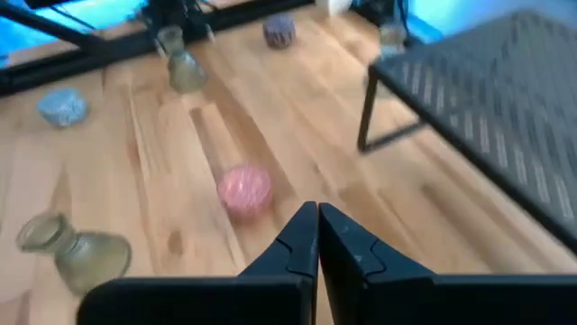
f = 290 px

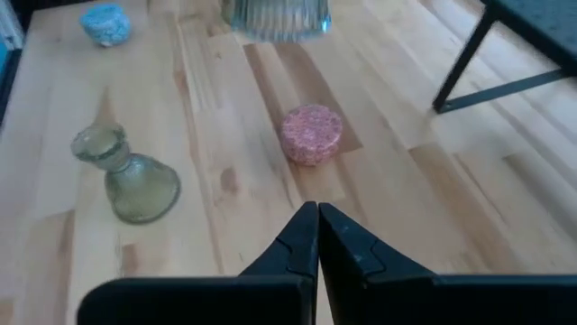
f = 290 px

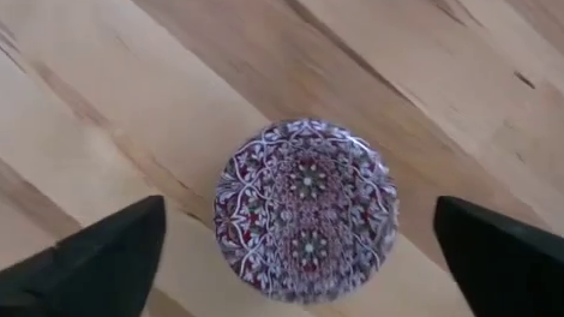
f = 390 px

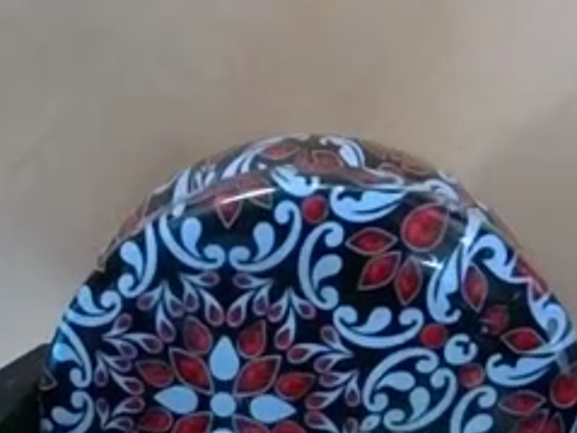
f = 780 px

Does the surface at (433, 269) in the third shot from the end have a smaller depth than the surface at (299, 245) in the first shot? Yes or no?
no
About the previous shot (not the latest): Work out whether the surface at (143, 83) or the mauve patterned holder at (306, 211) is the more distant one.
the surface at (143, 83)
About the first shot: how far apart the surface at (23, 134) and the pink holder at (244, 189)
425mm
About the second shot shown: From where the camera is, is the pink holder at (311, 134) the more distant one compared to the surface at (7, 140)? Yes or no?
no
